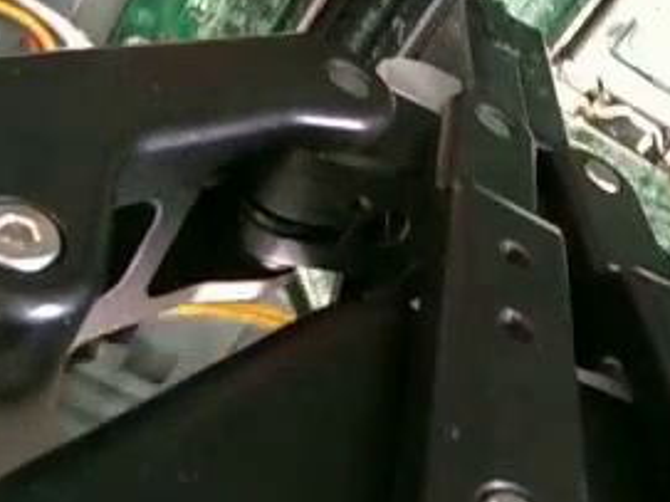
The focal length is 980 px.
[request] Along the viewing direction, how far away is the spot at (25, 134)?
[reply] 8.6 cm
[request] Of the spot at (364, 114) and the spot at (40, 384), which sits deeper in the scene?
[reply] the spot at (364, 114)
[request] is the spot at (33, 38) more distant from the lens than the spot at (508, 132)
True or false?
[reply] true
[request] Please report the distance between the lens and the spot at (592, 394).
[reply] 9.4 cm
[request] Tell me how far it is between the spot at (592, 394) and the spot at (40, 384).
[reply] 5.0 cm
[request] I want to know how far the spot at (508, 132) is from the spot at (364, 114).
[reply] 2.0 cm
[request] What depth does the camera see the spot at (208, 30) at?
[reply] 23.7 cm
